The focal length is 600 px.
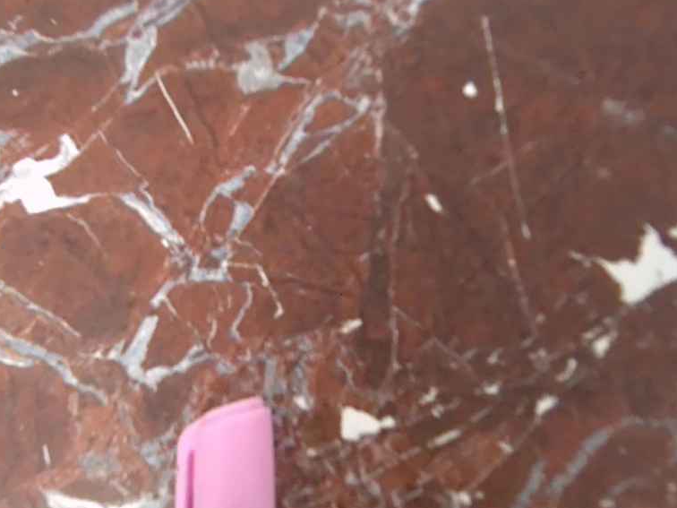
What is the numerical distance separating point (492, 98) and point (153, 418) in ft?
0.254

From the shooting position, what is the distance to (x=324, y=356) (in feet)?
0.341

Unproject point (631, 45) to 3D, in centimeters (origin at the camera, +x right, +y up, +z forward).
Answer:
(4.5, 3.1, 10.7)

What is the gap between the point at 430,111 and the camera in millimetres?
107

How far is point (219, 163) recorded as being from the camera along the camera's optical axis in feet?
0.350

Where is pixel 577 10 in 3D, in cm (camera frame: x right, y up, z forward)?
(3.7, 3.7, 10.7)

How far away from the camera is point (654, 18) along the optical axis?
0.107 meters

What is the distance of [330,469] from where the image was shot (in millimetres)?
103

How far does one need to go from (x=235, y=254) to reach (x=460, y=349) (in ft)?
0.132

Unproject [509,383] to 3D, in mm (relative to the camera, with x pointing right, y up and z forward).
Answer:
(26, -19, 103)

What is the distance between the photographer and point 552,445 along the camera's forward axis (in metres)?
0.102

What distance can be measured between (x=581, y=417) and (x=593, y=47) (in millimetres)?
55

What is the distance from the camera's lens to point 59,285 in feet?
0.346

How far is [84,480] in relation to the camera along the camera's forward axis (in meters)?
0.103

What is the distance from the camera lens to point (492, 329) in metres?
0.104

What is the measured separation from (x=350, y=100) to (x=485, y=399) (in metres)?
0.051

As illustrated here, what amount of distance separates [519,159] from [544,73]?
1.4cm

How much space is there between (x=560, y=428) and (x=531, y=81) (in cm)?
5.2
